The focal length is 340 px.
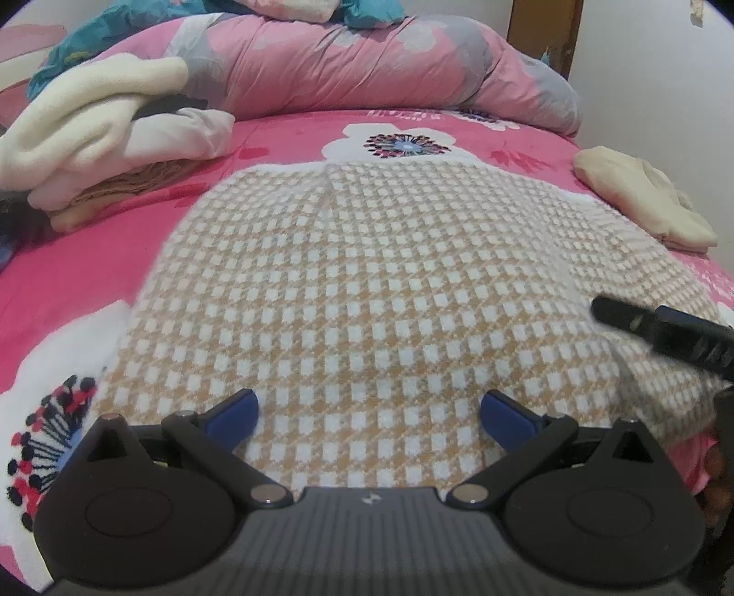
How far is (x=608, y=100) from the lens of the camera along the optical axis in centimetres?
122.6

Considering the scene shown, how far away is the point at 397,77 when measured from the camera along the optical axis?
1.900 ft

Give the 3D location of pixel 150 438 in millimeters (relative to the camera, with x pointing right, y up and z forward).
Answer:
(-63, -36, 78)

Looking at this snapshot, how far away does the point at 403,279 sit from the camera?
0.184 metres

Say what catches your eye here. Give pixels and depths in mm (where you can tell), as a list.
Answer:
- rolled pink duvet [367, 69]: 547 mm
- checked tan-and-white knit garment [367, 284]: 183 mm
- printed white flower [404, 145]: 498 mm
- bed [69, 284]

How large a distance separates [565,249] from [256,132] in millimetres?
504

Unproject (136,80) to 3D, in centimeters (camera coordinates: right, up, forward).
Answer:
(-29.2, 28.8, 27.6)

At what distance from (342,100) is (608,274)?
1.904ft

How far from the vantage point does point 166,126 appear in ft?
1.061

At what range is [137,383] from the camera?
0.131 meters

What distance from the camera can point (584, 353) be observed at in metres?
0.147

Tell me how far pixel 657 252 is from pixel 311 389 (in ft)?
1.161

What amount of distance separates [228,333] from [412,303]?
95 mm

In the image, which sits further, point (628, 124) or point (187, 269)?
point (628, 124)

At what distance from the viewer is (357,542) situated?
4.8 centimetres

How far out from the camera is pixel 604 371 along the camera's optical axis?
5.65 inches

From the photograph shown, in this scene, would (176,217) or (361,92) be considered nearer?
(176,217)

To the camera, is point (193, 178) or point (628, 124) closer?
point (193, 178)
